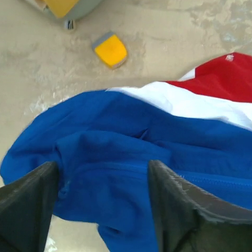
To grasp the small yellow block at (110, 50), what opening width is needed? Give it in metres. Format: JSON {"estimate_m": 0.046}
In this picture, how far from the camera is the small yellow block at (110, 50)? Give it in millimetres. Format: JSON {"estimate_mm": 362}
